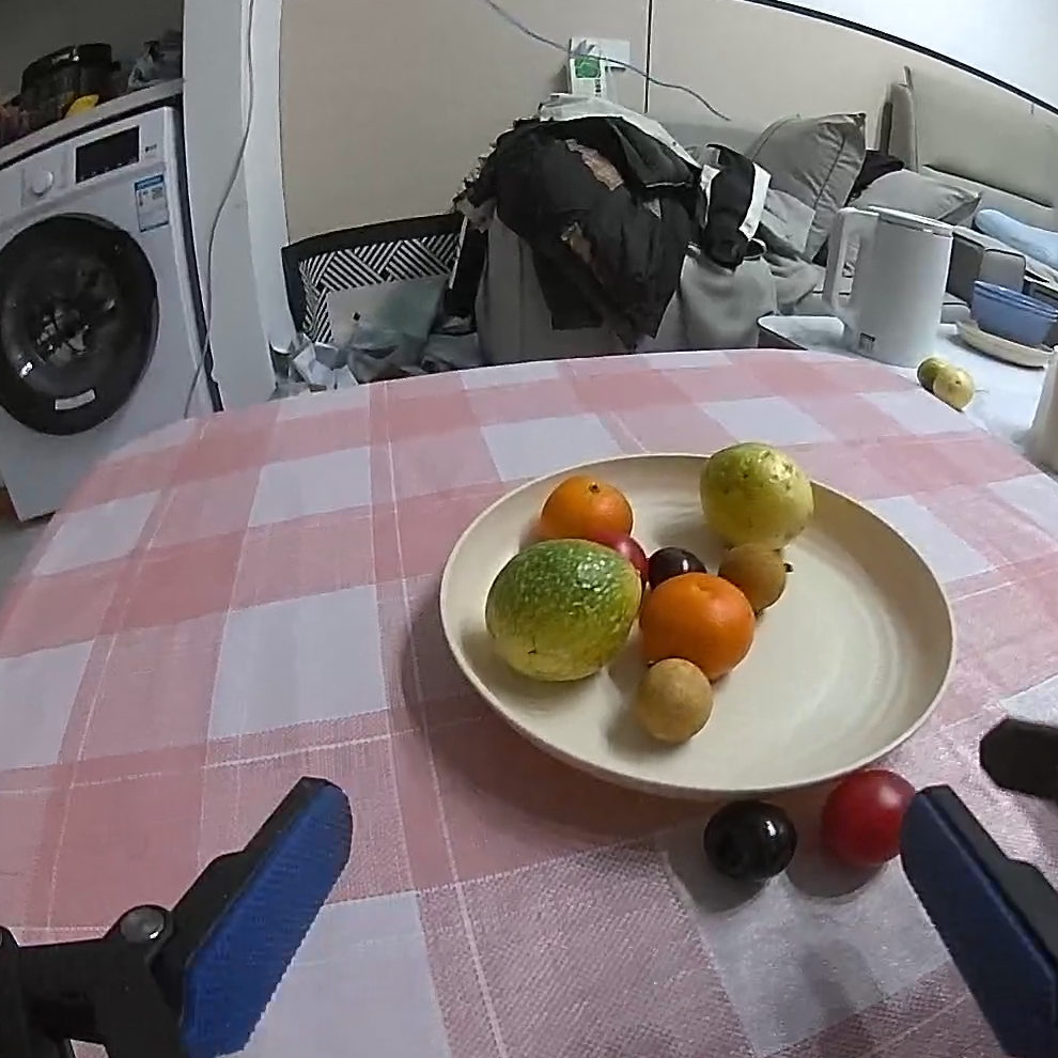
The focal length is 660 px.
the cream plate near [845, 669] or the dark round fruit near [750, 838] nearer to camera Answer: the dark round fruit
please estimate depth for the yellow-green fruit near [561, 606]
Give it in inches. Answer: 9.7 in
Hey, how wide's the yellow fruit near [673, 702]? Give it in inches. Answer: 1.2 in
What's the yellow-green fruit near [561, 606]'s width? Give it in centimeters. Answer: 5.7 cm
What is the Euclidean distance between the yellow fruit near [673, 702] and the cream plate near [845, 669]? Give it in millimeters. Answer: 97 mm
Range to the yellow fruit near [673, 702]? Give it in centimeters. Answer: 24.4 cm
